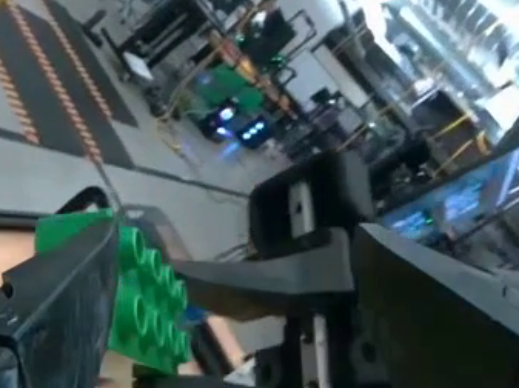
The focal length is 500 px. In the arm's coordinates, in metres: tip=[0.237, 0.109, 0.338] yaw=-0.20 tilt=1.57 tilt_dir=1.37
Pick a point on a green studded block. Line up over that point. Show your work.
Green studded block: at (147, 337)
Where the gripper would land: (136, 324)
Error right in the image ≈ 0.007 m
Error up in the image ≈ 0.006 m, after correcting for the viewing angle (in raw pixels, the point is below the landing spot)
Image right, in the arm's axes = (cos(yaw), sin(yaw)) = (cos(-0.20), sin(-0.20)) = (0.980, -0.199)
Image up, in the arm's axes = (-sin(yaw), cos(yaw)) = (0.199, 0.980)
Move = error right × image right + error up × image up = 0.007 × (0.980, -0.199) + 0.006 × (0.199, 0.980) = (0.008, 0.004) m
Target = tip + move = (0.237, 0.109) + (0.008, 0.004) = (0.245, 0.113) m
Length of the move = √(0.008² + 0.004²) = 0.009 m
Lined up before the move (within 0.02 m)? 0.009 < 0.02, so yes
